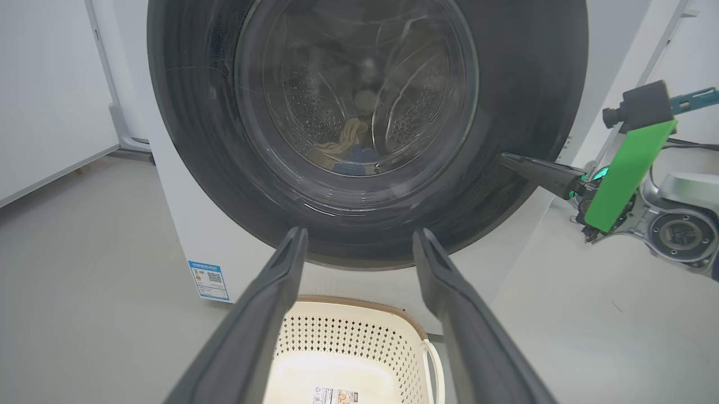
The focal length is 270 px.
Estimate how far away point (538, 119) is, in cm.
29.3
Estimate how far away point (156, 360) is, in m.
0.51
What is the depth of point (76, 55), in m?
0.91
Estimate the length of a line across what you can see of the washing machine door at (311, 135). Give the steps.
True span ≈ 46.3 cm
Opposite edges: (170, 135), (567, 135)
Span in the image = 567 − 170 = 397 px
